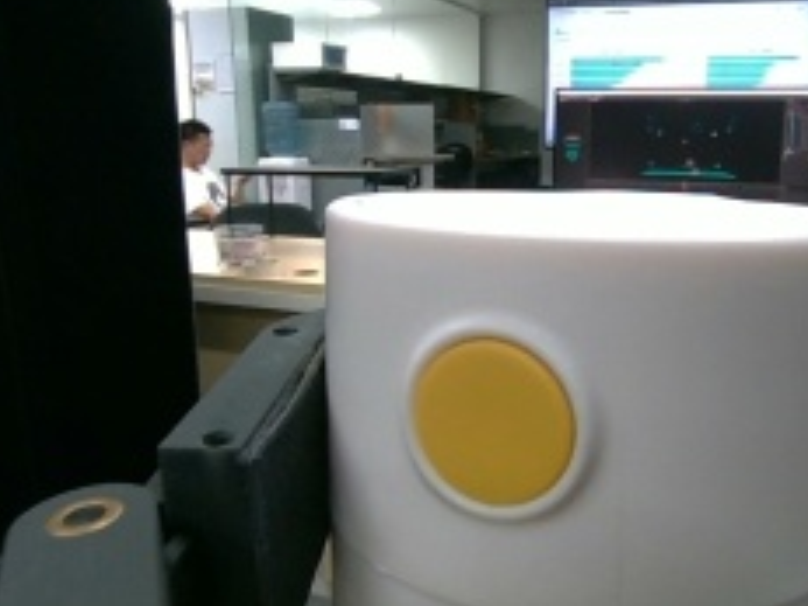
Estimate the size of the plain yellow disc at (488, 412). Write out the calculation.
Actual size ≈ 1.5 cm
Opposite edges: (453, 341), (531, 497)
Apparent size = √((531 − 453)² + (497 − 341)²) = 174 px
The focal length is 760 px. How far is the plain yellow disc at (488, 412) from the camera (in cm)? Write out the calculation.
Depth = focal length × actual size / apparent size = 760 × 1.5 / 174 = 6.6 cm
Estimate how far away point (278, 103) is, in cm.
464.8
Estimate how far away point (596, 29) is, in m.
4.112
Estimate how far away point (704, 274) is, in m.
0.061
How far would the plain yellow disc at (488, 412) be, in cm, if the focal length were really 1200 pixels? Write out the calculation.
Depth = focal length × actual size / apparent size = 1200 × 1.5 / 174 = 10.3 cm
